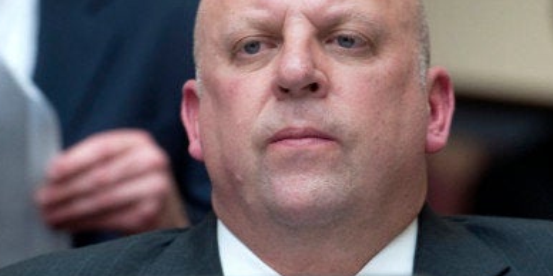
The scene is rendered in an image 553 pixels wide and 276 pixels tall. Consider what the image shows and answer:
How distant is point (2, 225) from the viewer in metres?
5.92

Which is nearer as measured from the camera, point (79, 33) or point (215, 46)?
point (215, 46)

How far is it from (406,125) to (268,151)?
0.21 meters

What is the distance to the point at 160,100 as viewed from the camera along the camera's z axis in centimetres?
618

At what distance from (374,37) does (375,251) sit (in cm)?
24

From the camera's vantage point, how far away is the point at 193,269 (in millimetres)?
4911

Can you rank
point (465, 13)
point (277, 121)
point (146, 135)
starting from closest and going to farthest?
point (277, 121) < point (146, 135) < point (465, 13)

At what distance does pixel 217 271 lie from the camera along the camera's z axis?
486cm

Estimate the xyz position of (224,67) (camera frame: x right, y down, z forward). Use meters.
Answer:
(-0.06, -0.08, 4.82)

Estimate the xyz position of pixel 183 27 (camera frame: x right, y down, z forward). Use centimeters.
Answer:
(-13, -16, 625)

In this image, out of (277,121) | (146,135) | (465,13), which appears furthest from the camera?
(465,13)

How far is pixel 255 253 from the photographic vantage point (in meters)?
4.80

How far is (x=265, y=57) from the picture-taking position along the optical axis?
4769 mm

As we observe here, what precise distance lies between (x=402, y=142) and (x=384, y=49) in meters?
0.11

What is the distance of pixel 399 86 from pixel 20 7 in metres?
1.72

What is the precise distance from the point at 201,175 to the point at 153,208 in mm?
242

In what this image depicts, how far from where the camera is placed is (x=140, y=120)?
619 centimetres

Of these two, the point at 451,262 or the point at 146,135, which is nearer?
the point at 451,262

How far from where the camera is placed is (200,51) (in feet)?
16.3

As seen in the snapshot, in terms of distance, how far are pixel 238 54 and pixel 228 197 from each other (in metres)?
0.16

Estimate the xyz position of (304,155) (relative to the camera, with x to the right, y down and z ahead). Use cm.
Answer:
(3, 2, 461)

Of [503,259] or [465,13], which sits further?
[465,13]

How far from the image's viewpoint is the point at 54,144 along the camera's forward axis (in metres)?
5.90
